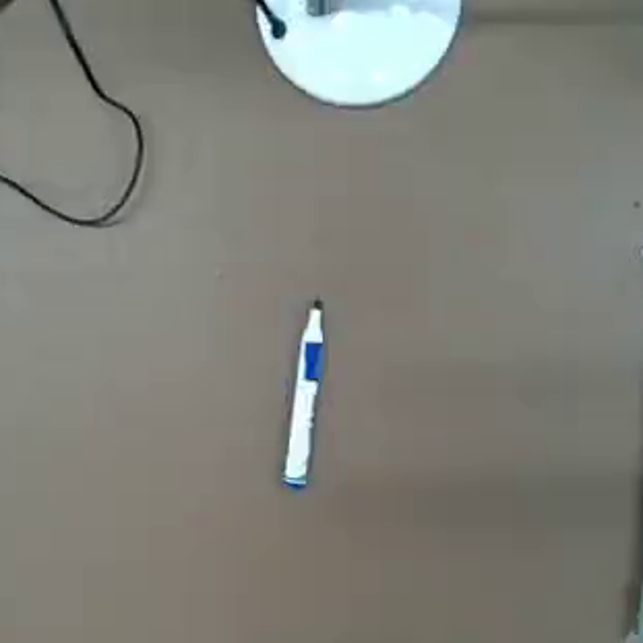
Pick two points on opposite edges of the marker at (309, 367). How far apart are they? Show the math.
Actual size ≈ 13.7 cm
Opposite edges: (293, 486), (319, 300)
Size in pixels = sqrt((319 - 293)^2 + (486 - 300)^2) = 188 px
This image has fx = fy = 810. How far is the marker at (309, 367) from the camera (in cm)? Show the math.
Depth = focal length * actual size / size in pixels = 810 * 13.7 / 188 = 59.0 cm
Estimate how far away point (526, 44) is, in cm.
55.6
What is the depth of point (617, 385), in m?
0.582
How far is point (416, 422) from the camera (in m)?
0.591
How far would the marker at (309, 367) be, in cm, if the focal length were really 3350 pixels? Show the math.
Depth = focal length * actual size / size in pixels = 3350 * 13.7 / 188 = 244.1 cm
